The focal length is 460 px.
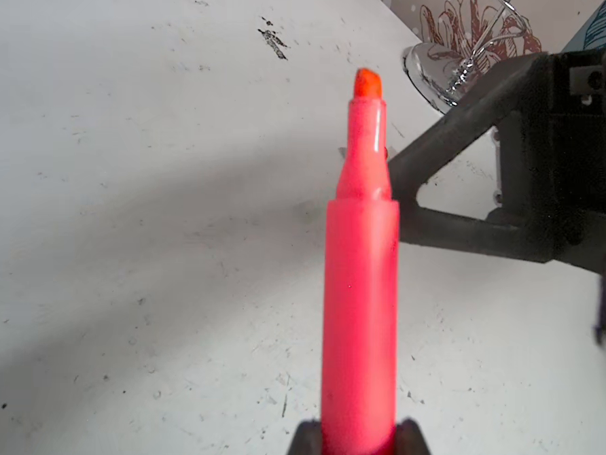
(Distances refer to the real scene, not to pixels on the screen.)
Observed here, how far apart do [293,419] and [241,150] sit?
7.56 inches

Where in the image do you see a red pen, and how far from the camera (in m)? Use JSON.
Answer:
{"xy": [358, 275], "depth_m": 0.088}

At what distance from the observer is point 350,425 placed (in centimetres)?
8.7

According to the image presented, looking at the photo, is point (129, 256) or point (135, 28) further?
point (135, 28)

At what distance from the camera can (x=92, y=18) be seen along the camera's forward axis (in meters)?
0.39

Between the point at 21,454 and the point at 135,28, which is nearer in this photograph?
the point at 21,454

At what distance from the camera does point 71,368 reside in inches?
9.46

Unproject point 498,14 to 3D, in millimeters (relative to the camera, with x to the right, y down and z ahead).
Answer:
(278, -282, 600)

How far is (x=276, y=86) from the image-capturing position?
0.44 meters

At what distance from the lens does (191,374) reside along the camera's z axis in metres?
0.26

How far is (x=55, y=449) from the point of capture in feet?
0.72

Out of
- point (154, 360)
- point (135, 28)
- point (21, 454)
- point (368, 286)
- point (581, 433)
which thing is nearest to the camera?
point (368, 286)

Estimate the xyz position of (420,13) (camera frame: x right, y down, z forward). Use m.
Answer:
(0.196, -0.331, 0.713)

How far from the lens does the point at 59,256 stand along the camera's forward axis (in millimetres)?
267

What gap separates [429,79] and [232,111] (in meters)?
0.29

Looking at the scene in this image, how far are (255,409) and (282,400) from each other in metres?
0.02

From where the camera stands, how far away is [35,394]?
0.751 ft

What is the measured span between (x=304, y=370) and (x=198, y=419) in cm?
6.5
